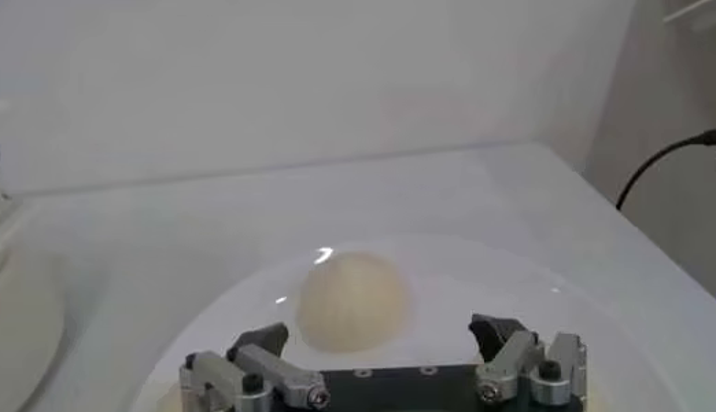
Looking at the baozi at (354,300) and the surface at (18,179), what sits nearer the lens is the baozi at (354,300).
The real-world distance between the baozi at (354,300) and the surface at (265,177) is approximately 30 cm.
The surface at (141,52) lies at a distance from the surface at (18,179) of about 25 cm.
